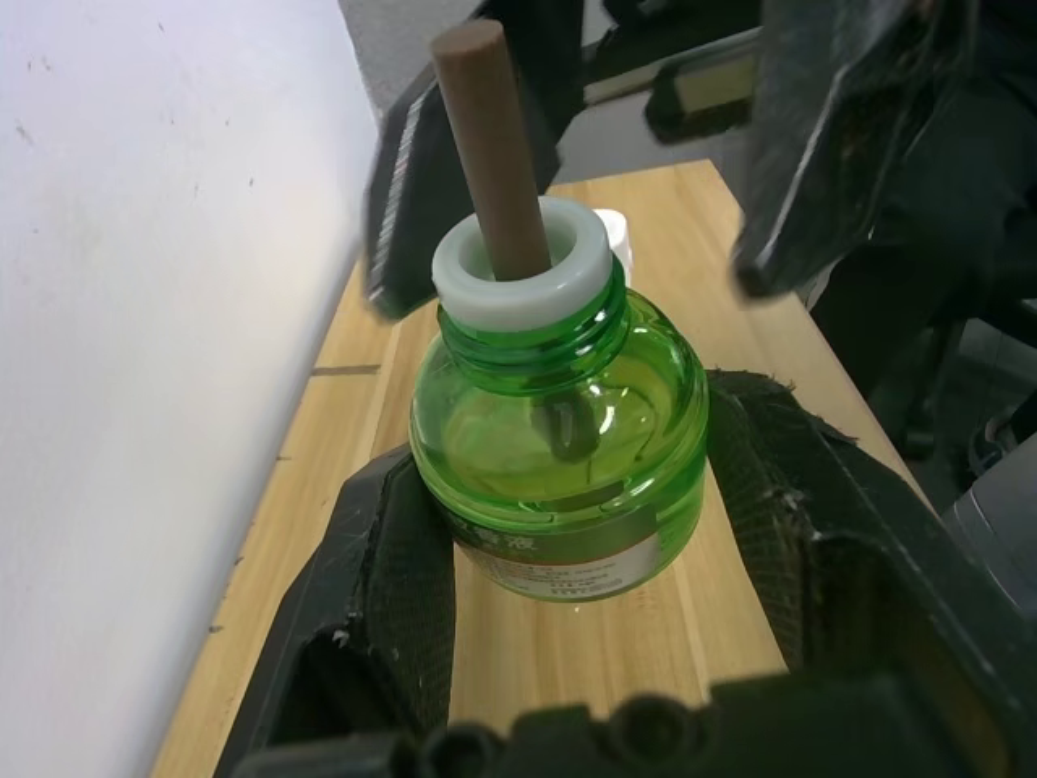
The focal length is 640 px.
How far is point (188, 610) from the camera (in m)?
0.293
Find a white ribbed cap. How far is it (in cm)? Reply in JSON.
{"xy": [477, 300], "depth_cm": 7.0}
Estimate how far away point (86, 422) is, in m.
0.247
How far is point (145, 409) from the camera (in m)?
0.280
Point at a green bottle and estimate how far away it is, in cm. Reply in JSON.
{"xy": [559, 409], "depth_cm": 7.7}
